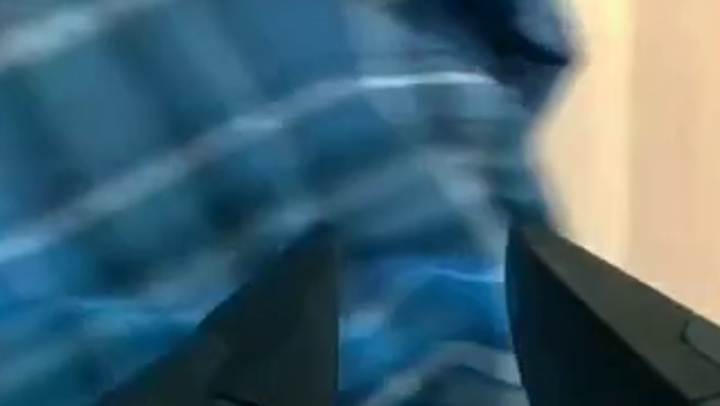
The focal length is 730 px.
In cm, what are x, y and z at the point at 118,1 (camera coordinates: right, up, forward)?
(-4.6, 3.8, 13.5)

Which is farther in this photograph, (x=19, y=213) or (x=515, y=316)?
(x=19, y=213)

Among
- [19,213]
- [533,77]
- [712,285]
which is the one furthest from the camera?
[712,285]

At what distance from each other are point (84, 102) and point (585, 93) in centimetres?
15.6

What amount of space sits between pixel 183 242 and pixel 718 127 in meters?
0.181

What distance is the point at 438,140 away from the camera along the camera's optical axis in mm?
155

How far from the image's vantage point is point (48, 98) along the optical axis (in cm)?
13.2

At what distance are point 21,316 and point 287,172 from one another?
5.6 cm

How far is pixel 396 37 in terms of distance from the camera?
15.2 cm

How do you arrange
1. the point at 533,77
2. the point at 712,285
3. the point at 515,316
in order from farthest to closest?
1. the point at 712,285
2. the point at 533,77
3. the point at 515,316

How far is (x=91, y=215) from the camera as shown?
13.6 cm

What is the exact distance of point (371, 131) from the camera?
146mm

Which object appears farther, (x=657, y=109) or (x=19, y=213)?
(x=657, y=109)

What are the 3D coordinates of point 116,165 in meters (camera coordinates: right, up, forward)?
(-0.046, 0.007, 0.136)

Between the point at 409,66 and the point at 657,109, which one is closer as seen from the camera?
the point at 409,66

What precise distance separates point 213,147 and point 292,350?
7.8 centimetres

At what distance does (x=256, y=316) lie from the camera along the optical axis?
0.075m

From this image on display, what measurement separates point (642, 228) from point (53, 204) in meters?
0.169

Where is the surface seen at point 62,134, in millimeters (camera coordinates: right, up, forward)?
(-55, 13, 133)

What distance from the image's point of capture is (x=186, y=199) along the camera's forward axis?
140 mm

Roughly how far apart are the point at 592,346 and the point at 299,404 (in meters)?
0.031

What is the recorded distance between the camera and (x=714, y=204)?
0.231 m

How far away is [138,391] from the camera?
0.203 ft
